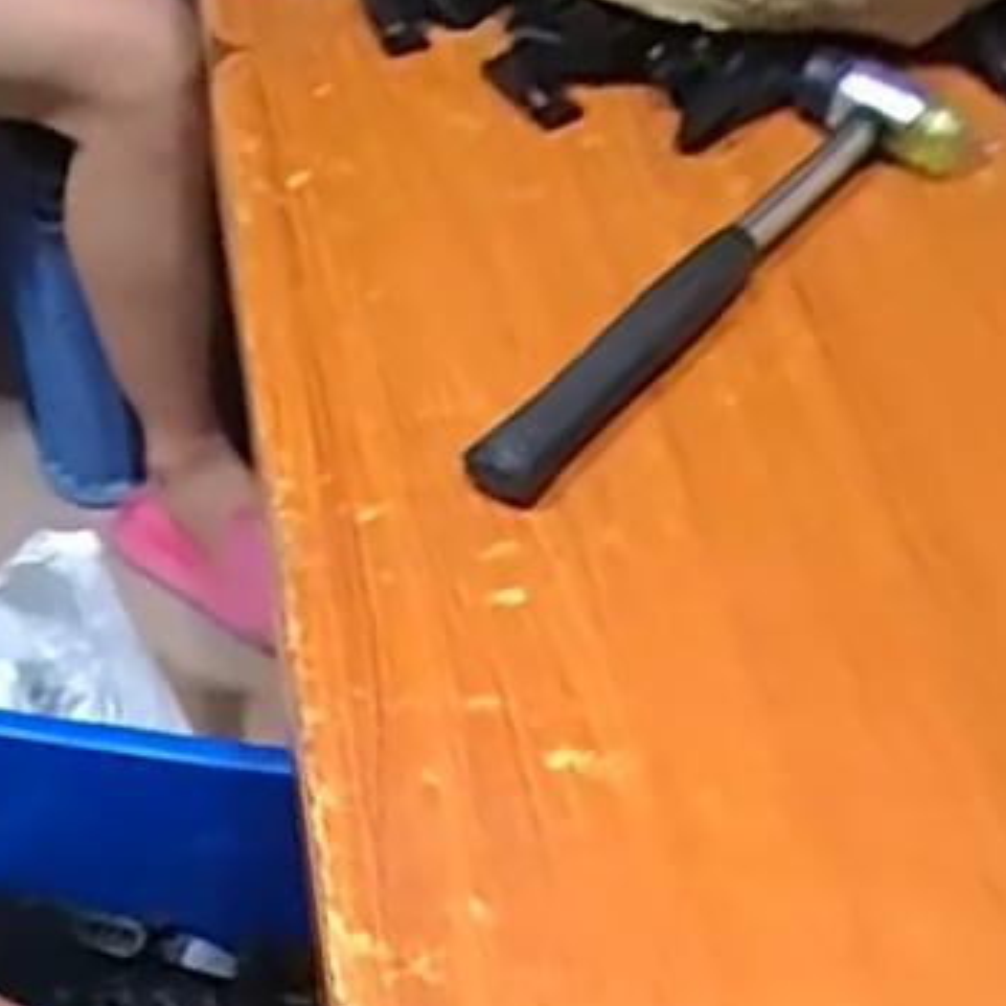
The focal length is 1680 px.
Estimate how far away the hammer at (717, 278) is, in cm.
53.3
